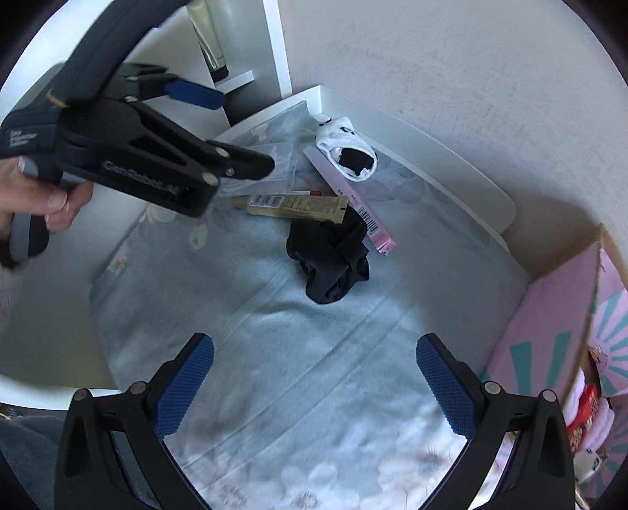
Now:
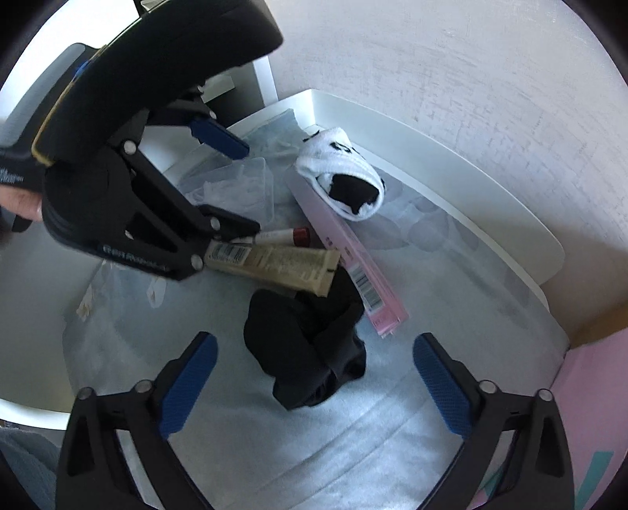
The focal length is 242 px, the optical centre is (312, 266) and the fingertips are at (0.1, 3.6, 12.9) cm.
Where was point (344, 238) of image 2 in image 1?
[350, 190]
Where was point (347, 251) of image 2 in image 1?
[353, 198]
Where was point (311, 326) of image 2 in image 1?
[333, 240]
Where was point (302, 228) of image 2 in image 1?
[316, 190]
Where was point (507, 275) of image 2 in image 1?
[471, 223]
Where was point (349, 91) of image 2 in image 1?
[350, 89]
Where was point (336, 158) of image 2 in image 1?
[344, 137]
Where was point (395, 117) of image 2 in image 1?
[385, 110]
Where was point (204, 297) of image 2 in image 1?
[244, 236]
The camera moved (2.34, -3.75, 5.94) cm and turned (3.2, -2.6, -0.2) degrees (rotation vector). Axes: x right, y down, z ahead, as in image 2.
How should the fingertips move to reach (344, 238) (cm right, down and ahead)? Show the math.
Same point in image 1: (350, 190)
Lens distortion: too large to triangulate
Estimated depth ≈ 13.8 cm
Right of the camera = (x - centre x) · depth / focal length = (344 - 312) · 13.8 / 242 = 1.8 cm
Down from the camera = (y - centre y) · depth / focal length = (238 - 266) · 13.8 / 242 = -1.6 cm
Offset = (right, down, depth) - fingertips = (1.8, -1.6, 13.8) - (0.1, 3.6, 12.9) = (1.7, -5.2, 0.9) cm
Would the fingertips close on that exact spot? no
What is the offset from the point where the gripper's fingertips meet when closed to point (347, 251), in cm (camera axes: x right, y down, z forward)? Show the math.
Same point in image 1: (353, 198)
Lens distortion: too large to triangulate
Estimated depth ≈ 13.6 cm
Right of the camera = (x - centre x) · depth / focal length = (347 - 312) · 13.6 / 242 = 2.0 cm
Down from the camera = (y - centre y) · depth / focal length = (251 - 266) · 13.6 / 242 = -0.8 cm
Offset = (right, down, depth) - fingertips = (2.0, -0.8, 13.6) - (0.1, 3.6, 12.9) = (1.9, -4.4, 0.7) cm
Would the fingertips close on that exact spot? no
